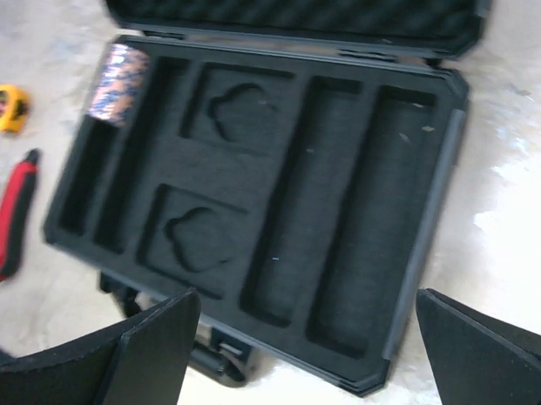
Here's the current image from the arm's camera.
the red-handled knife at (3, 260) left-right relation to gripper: Left.
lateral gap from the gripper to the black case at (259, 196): 35 mm to the left.
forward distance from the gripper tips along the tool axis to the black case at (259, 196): 118 mm.
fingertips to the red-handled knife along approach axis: 183 mm.
